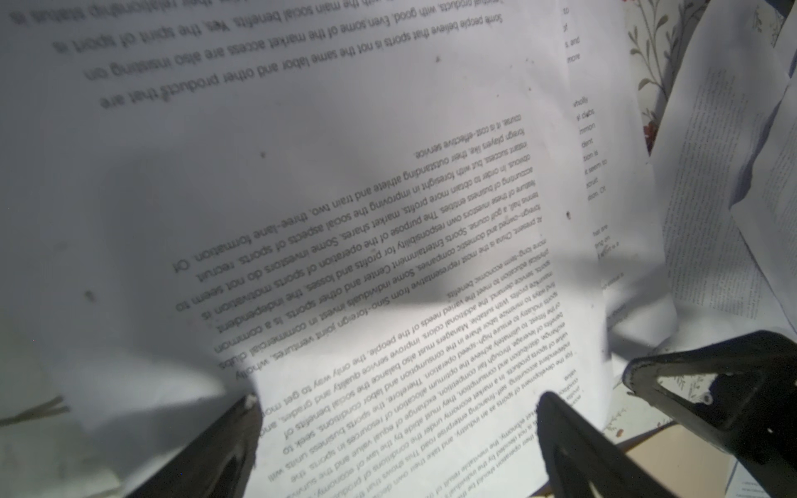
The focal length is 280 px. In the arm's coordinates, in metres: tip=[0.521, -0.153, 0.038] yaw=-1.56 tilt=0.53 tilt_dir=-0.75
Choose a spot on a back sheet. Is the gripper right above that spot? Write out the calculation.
Back sheet: pixel (388, 258)
Spot straight below the gripper: (377, 380)
Gap right in the picture: about 0.004 m
Gap up in the picture: about 0.046 m
Picture right, in the arm's axes = (cos(yaw), sin(yaw)) = (cos(-1.56), sin(-1.56)) = (0.011, -1.000)
Picture up, in the arm's axes = (-sin(yaw), cos(yaw)) = (1.000, 0.011)
Move = gap right * picture right + gap up * picture up = 0.004 * (0.011, -1.000) + 0.046 * (1.000, 0.011) = (0.046, -0.003) m
New position = tip + move = (0.521, -0.153) + (0.046, -0.003) = (0.567, -0.156) m
Length of the move = sqrt(0.046^2 + (-0.003)^2) = 0.046 m
Lined up (within 0.02 m)? 0.046 >= 0.02, so no
